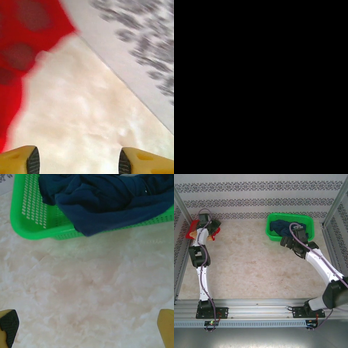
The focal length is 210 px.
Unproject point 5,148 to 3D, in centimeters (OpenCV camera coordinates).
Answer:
(-4.8, 3.6, 11.9)

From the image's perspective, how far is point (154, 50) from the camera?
173 mm

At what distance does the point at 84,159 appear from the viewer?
19.0cm

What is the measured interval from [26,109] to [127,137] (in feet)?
0.45

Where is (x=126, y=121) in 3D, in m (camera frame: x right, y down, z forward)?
(0.045, 0.039, 0.239)

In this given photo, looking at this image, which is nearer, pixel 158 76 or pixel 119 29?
pixel 119 29

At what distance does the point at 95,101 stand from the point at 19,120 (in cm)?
8.2

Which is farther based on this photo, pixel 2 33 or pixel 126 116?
pixel 126 116

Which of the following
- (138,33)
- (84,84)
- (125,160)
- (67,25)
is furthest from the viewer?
(84,84)

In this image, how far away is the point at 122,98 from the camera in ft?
0.77

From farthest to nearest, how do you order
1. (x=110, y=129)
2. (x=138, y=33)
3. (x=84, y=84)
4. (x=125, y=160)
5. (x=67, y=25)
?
(x=110, y=129) > (x=84, y=84) > (x=138, y=33) > (x=67, y=25) > (x=125, y=160)

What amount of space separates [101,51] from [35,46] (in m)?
0.10

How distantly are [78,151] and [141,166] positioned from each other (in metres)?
0.12

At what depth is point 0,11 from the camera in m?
0.10

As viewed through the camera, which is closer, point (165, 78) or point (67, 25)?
point (67, 25)

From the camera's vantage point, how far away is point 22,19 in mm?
102

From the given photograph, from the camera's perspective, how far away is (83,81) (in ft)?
0.63

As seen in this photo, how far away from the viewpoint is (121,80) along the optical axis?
0.23m

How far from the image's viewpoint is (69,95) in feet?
0.59

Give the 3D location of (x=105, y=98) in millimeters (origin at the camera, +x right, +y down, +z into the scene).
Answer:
(19, 12, 213)

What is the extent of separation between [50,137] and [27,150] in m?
0.08

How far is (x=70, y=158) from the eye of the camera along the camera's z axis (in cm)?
17.8

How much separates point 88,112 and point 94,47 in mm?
62
